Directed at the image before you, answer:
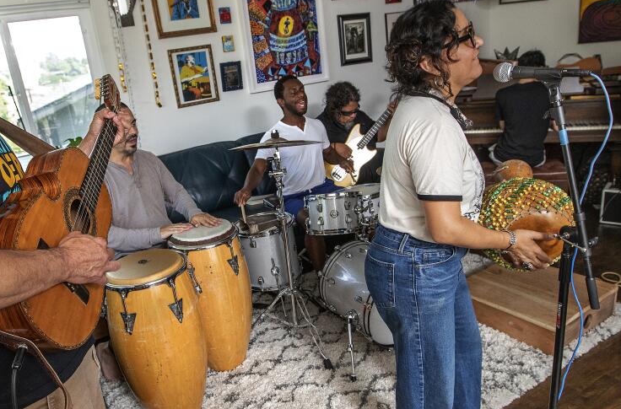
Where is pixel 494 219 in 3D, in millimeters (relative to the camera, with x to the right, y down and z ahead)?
(515, 43, 1342)

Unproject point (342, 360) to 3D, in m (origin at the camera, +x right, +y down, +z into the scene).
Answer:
(0.15, 0.82, 2.36)

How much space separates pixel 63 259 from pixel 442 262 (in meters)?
1.03

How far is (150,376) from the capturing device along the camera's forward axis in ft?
6.01

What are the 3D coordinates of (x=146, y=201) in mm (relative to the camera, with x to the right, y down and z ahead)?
(-910, -14, 2335)

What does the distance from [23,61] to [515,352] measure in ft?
12.4

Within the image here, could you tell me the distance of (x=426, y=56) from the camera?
1.28m

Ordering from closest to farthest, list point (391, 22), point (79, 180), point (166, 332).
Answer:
point (79, 180)
point (166, 332)
point (391, 22)

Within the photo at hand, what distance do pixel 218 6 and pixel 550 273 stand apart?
3.27 m

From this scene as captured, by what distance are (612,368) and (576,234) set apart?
4.79 ft

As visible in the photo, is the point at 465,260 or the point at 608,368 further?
the point at 465,260

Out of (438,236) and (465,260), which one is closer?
(438,236)

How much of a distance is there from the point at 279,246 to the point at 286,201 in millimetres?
704

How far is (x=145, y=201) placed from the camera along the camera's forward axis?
2330mm

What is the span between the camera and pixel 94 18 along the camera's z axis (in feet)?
10.9

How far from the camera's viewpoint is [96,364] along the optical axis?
52.3 inches

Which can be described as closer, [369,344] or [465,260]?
[369,344]

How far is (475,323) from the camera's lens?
1617 mm

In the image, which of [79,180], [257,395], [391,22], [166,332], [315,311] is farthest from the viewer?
[391,22]

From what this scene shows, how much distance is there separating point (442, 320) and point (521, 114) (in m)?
2.72

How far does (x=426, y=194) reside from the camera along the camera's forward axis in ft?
3.94

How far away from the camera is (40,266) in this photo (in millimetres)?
776

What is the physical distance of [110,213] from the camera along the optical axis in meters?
1.43
